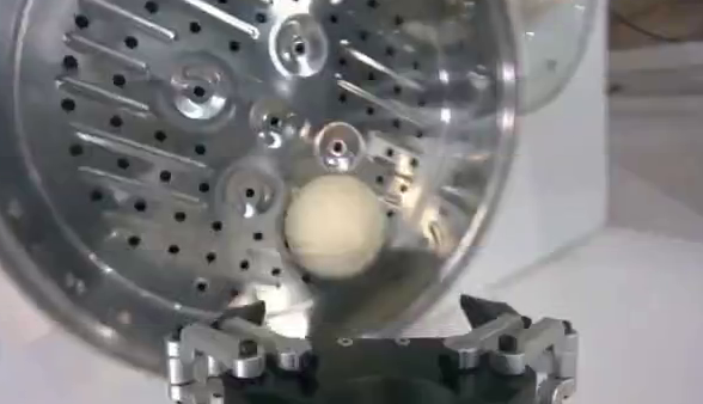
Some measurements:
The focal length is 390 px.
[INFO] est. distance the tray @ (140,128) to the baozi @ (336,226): 135 millimetres
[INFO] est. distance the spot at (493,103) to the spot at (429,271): 122 millimetres
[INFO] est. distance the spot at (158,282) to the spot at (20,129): 117 millimetres
